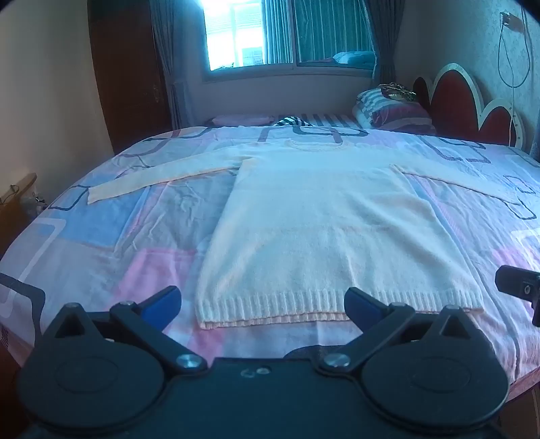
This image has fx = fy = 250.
1. What's the spatial distance between pixel (x=83, y=242) and pixel (x=380, y=293), in cm? Format: JSON
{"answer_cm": 45.8}
2. Need depth of pixel (x=360, y=63) from the camera. Measure in cm. Format: JSON
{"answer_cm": 197.0}
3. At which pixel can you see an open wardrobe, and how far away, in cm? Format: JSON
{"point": null, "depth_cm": null}
4. At which pixel can you see the cream knitted sweater, and how far away, in cm? Format: JSON
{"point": [324, 223], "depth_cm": 36.3}
